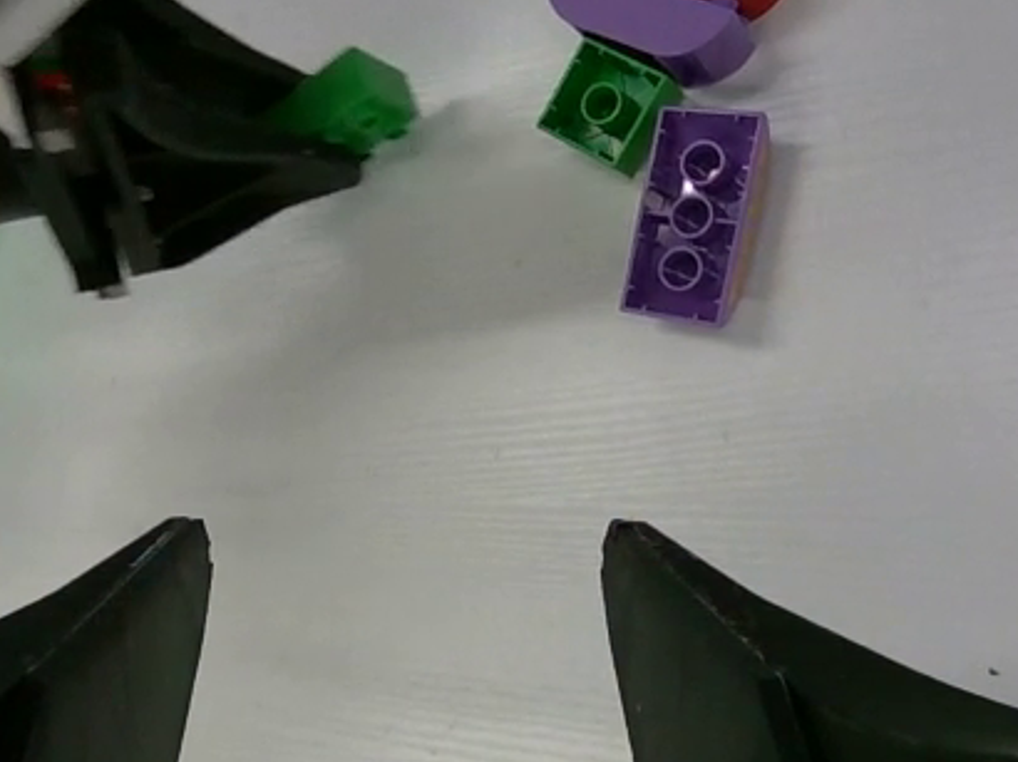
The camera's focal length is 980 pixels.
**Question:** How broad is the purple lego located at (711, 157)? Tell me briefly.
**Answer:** About 3.4 cm, judging by the image.

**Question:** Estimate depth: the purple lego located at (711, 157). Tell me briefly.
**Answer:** 29.7 cm or so.

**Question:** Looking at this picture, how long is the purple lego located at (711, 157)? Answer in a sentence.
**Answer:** I'd put the purple lego located at (711, 157) at 6.2 cm.

